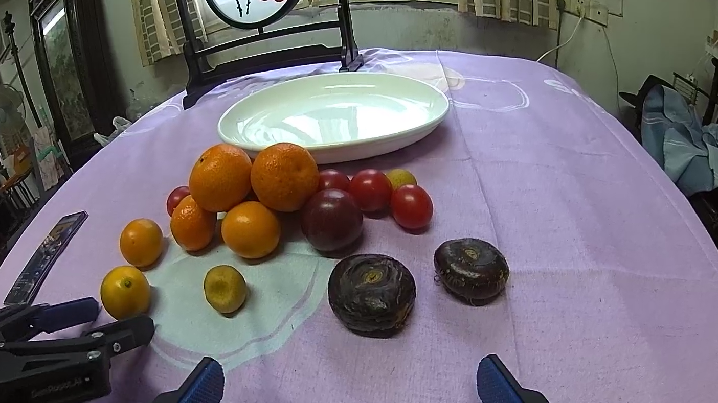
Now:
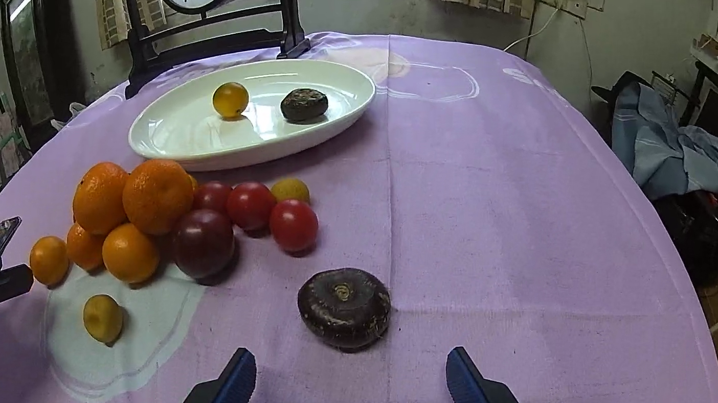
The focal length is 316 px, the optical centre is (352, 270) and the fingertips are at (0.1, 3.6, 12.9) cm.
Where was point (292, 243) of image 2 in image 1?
[413, 221]
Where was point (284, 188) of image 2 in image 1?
[397, 177]
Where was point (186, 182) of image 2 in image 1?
[313, 165]
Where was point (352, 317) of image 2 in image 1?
[486, 271]
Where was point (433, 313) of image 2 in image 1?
[536, 273]
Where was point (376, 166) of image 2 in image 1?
[461, 164]
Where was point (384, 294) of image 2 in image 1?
[502, 256]
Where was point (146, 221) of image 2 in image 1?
[280, 196]
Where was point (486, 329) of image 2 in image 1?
[576, 284]
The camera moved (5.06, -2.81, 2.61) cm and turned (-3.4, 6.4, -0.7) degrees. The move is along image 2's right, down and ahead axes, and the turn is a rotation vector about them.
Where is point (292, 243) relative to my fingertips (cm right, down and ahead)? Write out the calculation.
Same point in image 1: (413, 221)
Lens distortion: small
Without the rotation = (413, 221) rotated by (3.4, -6.4, 0.7) degrees = (378, 203)
Parallax in x = 378 - 292 = 86 px
Pixels from centre = 378 - 352 = 26 px
Depth = (focal length · move right - pixels from centre · move ahead) / parallax = (316 · 5.06 - 26 · 2.61) / 86 = (1598.96 - 67.86) / 86 = 1531.1 / 86 = 17.8 cm
Right of the camera = (x - centre x) · depth / focal length = (292 - 352) · 17.8 / 316 = -3.4 cm
Down from the camera = (y - centre y) · depth / focal length = (243 - 270) · 17.8 / 316 = -1.5 cm
Offset = (right, down, depth) - fingertips = (-3.4, -1.5, 17.8) - (0.1, 3.6, 12.9) = (-3.5, -5.1, 4.9) cm
If I closed now, would that point be between the fingertips? no
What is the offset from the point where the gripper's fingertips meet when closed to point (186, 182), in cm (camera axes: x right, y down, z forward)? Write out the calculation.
Same point in image 1: (313, 165)
Lens distortion: too large to triangulate
Depth by eye ≈ 15.7 cm
Right of the camera ≈ -9.4 cm
Down from the camera ≈ -5.0 cm
Offset = (right, down, depth) - fingertips = (-9.4, -5.0, 15.7) - (0.1, 3.6, 12.9) = (-9.5, -8.6, 2.8) cm
If I closed now, would that point be between the fingertips? no
